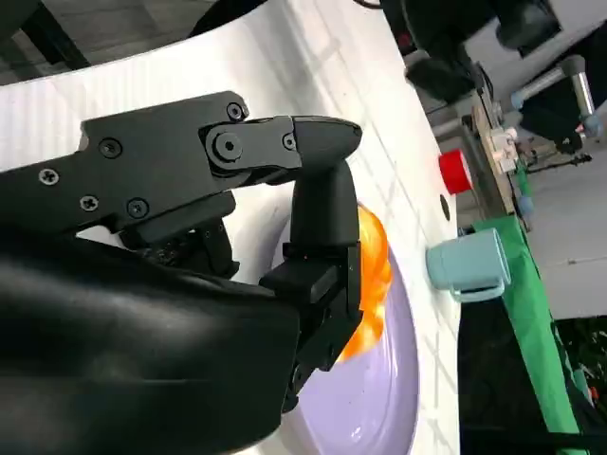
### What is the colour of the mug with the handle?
Light blue

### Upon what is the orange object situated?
On the purple plate

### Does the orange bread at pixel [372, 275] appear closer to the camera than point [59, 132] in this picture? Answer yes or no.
No.

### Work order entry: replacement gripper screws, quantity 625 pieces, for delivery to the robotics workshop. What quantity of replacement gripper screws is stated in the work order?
625 pieces

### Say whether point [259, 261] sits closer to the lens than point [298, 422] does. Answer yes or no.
No.

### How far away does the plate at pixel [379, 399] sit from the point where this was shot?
Around 0.314 metres.

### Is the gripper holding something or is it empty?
The gripper appears to be closed around or against an orange object.

